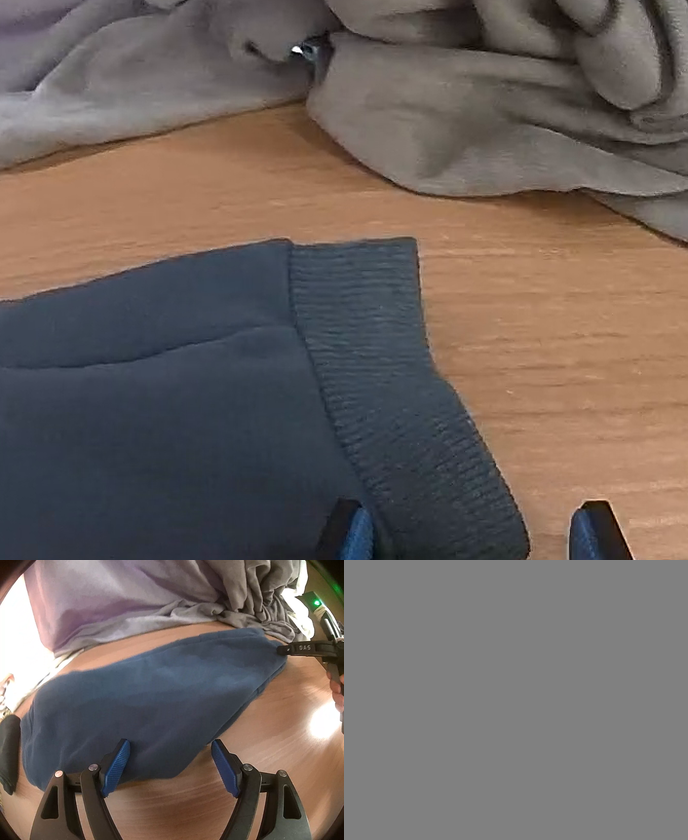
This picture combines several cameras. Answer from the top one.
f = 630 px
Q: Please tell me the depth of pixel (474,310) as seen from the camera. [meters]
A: 0.181 meters
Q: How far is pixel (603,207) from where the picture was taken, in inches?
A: 7.8 inches
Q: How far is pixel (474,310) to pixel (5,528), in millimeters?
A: 153 millimeters
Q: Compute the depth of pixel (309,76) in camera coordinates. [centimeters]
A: 26.0 centimeters
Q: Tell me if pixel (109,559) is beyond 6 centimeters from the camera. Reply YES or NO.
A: YES
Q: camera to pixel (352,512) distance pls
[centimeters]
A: 11.0 centimeters
